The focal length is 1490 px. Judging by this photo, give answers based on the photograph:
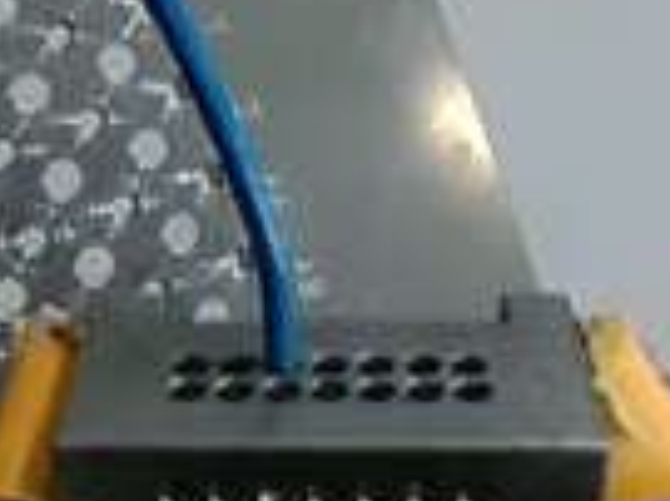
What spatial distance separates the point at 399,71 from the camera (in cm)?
33.0

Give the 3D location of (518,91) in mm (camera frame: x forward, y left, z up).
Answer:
(357, -44, 38)

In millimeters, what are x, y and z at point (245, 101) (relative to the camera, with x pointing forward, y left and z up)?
(324, 20, 33)

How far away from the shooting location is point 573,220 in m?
0.362

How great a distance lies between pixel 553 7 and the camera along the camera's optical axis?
356mm

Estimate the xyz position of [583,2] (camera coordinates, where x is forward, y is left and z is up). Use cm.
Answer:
(35.8, -6.0, 6.0)

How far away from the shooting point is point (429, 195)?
333 millimetres

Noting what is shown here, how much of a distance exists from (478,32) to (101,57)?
3.62 inches

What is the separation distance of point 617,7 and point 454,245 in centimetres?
7.6

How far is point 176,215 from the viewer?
323 mm

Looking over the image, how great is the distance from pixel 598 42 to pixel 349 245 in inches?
3.28

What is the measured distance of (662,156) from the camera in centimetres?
36.5

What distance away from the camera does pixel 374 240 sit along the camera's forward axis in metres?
0.331

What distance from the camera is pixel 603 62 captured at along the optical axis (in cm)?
36.0

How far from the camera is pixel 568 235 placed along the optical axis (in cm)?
36.2
